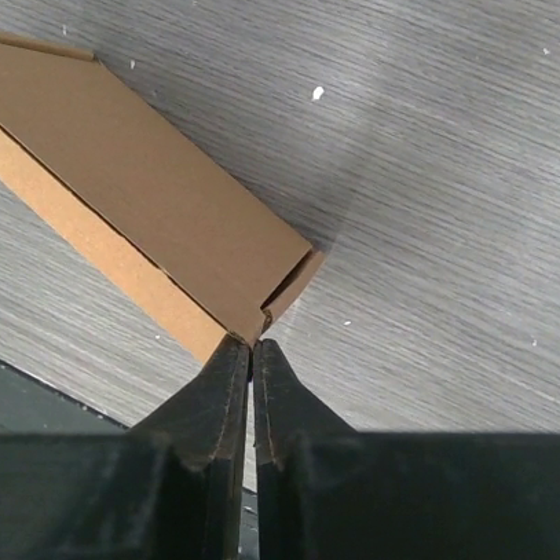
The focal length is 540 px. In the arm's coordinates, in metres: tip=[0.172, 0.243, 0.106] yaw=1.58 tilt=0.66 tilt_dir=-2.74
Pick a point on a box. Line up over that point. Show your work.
Box: pixel (212, 264)
Where the gripper would land: (313, 271)
Gap right in the picture: about -0.015 m
Gap up in the picture: about 0.020 m
Picture right, in the arm's axes = (cos(yaw), sin(yaw)) = (cos(1.58), sin(1.58)) = (-0.009, 1.000)
Picture up, in the arm's axes = (-sin(yaw), cos(yaw)) = (-1.000, -0.009)
Move = gap right * picture right + gap up * picture up = -0.015 * (-0.009, 1.000) + 0.020 * (-1.000, -0.009) = (-0.020, -0.015) m
Goal = tip + move = (0.172, 0.243) + (-0.020, -0.015) = (0.152, 0.228) m
Length of the move = sqrt((-0.020)^2 + (-0.015)^2) = 0.025 m
Lined up already (within 0.02 m)? 0.025 >= 0.02, so no
